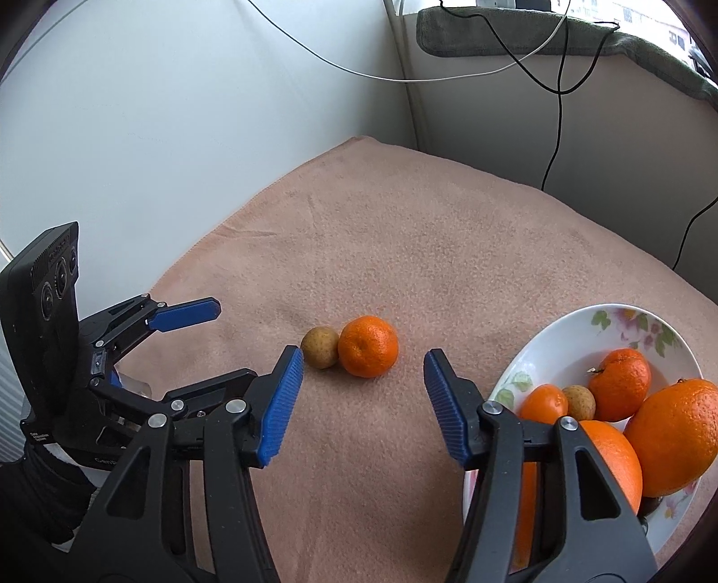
Depth reading at the white flowered bowl, in centimeters? 11.9
How wide is the tangerine at 367,347, so I know how far to open the claw, in centimeters? 3.6
Kindly provide the distance between the tangerine at 367,347 and the brown fruit at 320,343. Use centimeters. 3.3
